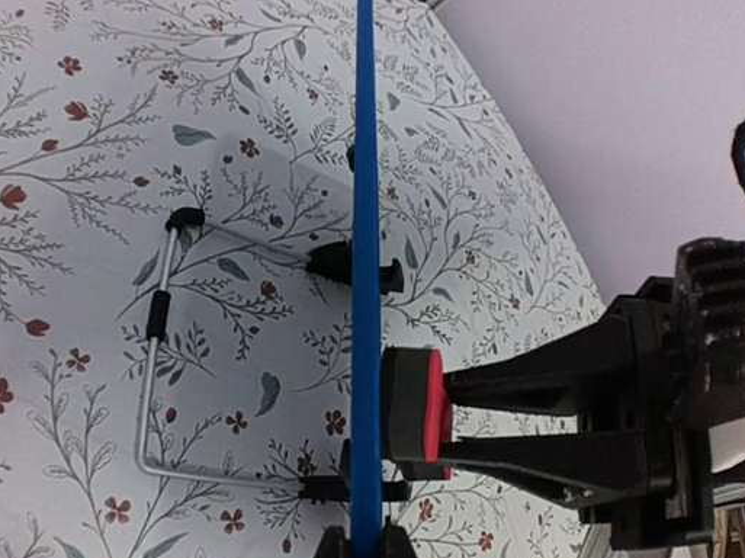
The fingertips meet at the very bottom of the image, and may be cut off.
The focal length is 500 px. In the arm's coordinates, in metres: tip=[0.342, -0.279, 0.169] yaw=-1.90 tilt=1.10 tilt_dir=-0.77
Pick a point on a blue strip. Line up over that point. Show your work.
Blue strip: at (365, 358)
Spot straight below the gripper: (143, 526)
Offset right in the image ≈ -0.007 m, ignoring height (the point only appears right of the landing spot because of the viewpoint)
Offset up in the image ≈ 0.038 m
Image right, in the arm's axes = (cos(yaw), sin(yaw)) = (cos(-1.90), sin(-1.90)) = (-0.323, -0.946)
Image up, in the arm's axes = (-sin(yaw), cos(yaw)) = (0.946, -0.323)
Move = offset right · image right + offset up · image up = -0.007 · (-0.323, -0.946) + 0.038 · (0.946, -0.323) = (0.038, -0.006) m
Goal = tip + move = (0.342, -0.279) + (0.038, -0.006) = (0.380, -0.285) m
Length of the move = √(0.038² + (-0.006)²) = 0.038 m
Lined up before the move (within 0.02 m)? 0.038 ≥ 0.02, so no
